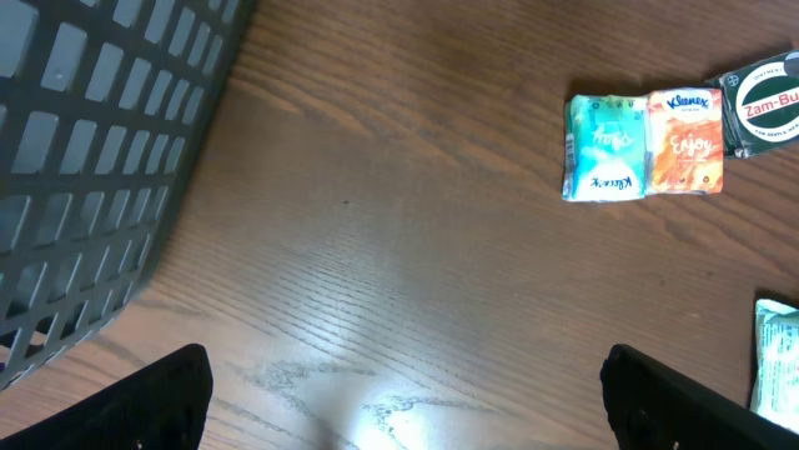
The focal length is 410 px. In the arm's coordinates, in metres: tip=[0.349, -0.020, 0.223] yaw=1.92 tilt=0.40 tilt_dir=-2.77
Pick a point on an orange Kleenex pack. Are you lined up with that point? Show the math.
Orange Kleenex pack: pixel (687, 126)
Spot straight below the gripper: (404, 251)
Offset right in the picture ≈ 0.196 m
Offset up in the picture ≈ 0.094 m
Picture right, in the arm's axes = (cos(yaw), sin(yaw)) = (cos(1.92), sin(1.92)) = (-0.342, 0.940)
Picture up, in the arm's axes = (-sin(yaw), cos(yaw)) = (-0.940, -0.342)
Move = offset right × picture right + offset up × picture up = 0.196 × (-0.342, 0.940) + 0.094 × (-0.940, -0.342) = (-0.155, 0.152) m
Goal = tip + move = (0.349, -0.020) + (-0.155, 0.152) = (0.194, 0.132) m
Length of the move = √((-0.155)² + 0.152²) = 0.217 m
Lined up (within 0.02 m)? 0.217 ≥ 0.02, so no
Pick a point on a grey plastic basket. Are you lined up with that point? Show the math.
Grey plastic basket: pixel (115, 64)
Spot straight below the gripper: (404, 251)
Offset right in the picture ≈ -0.134 m
Offset up in the picture ≈ 0.101 m
Picture right, in the arm's axes = (cos(yaw), sin(yaw)) = (cos(1.92), sin(1.92)) = (-0.342, 0.940)
Picture up, in the arm's axes = (-sin(yaw), cos(yaw)) = (-0.940, -0.342)
Move = offset right × picture right + offset up × picture up = -0.134 × (-0.342, 0.940) + 0.101 × (-0.940, -0.342) = (-0.049, -0.161) m
Goal = tip + move = (0.349, -0.020) + (-0.049, -0.161) = (0.300, -0.181) m
Length of the move = √((-0.049)² + (-0.161)²) = 0.168 m
Lined up (within 0.02 m)? 0.168 ≥ 0.02, so no
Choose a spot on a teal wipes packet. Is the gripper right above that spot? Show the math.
Teal wipes packet: pixel (606, 119)
Spot straight below the gripper: (404, 251)
Offset right in the picture ≈ 0.140 m
Offset up in the picture ≈ 0.098 m
Picture right, in the arm's axes = (cos(yaw), sin(yaw)) = (cos(1.92), sin(1.92)) = (-0.342, 0.940)
Picture up, in the arm's axes = (-sin(yaw), cos(yaw)) = (-0.940, -0.342)
Move = offset right × picture right + offset up × picture up = 0.140 × (-0.342, 0.940) + 0.098 × (-0.940, -0.342) = (-0.140, 0.098) m
Goal = tip + move = (0.349, -0.020) + (-0.140, 0.098) = (0.209, 0.078) m
Length of the move = √((-0.140)² + 0.098²) = 0.171 m
Lined up (within 0.02 m)? 0.171 ≥ 0.02, so no
